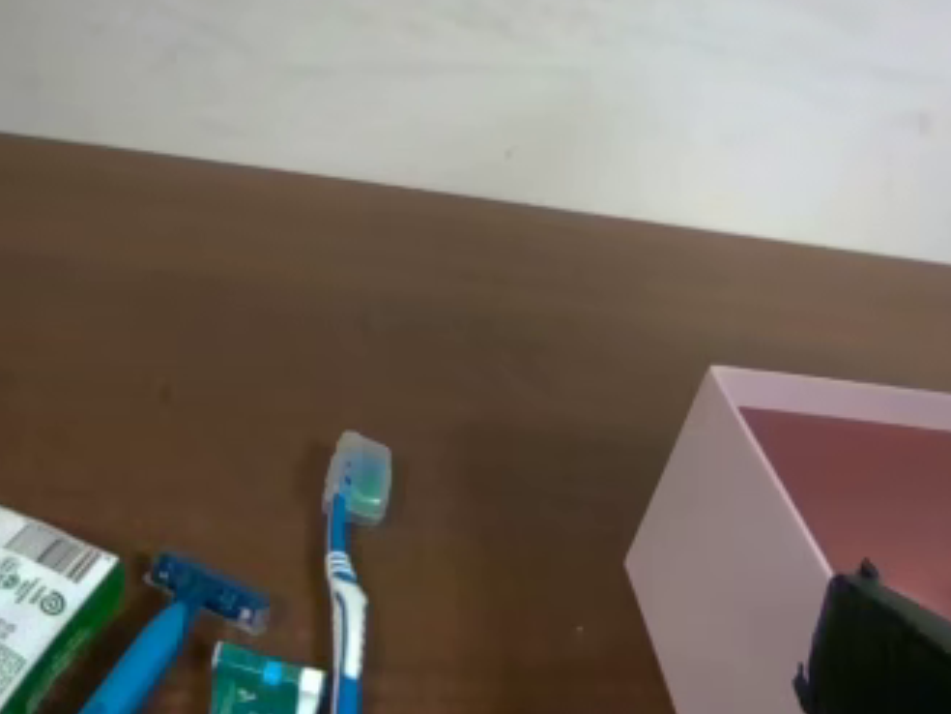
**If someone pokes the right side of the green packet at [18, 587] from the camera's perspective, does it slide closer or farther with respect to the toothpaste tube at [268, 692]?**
farther

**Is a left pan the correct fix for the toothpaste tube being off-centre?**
yes

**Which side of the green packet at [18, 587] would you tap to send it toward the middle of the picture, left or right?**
left

